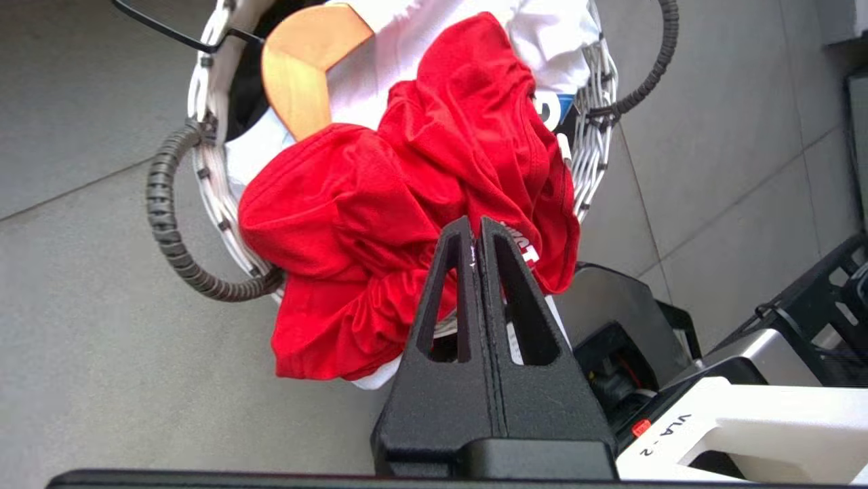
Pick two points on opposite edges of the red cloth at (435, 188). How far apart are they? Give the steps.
True size ≈ 23.7 cm
Opposite edges: (269, 260), (554, 138)
Apparent size = √((554 − 269)² + (260 − 138)²) = 310 px
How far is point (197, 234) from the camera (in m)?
0.609
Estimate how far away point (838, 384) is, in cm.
44.8
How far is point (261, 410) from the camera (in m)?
0.669
